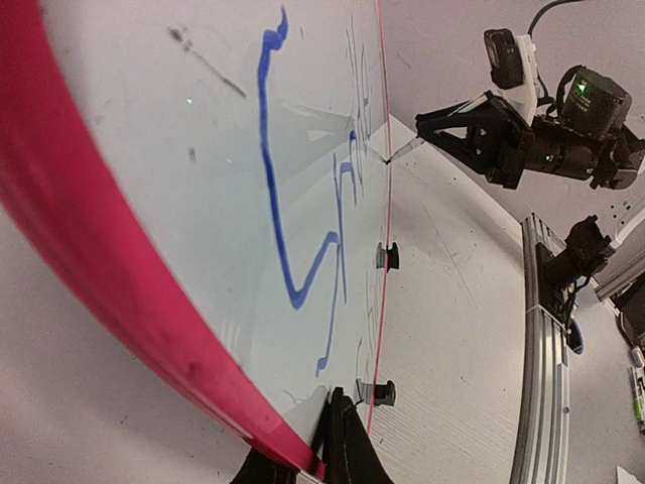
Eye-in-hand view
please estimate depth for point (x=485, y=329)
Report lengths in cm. 40.0 cm.
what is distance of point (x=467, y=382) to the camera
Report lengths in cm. 33.2 cm.
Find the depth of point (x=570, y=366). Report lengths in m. 0.427 m.
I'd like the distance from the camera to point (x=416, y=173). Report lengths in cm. 56.6 cm.
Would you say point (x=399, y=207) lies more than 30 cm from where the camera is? Yes.
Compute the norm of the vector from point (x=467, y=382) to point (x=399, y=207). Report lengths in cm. 25.3 cm.
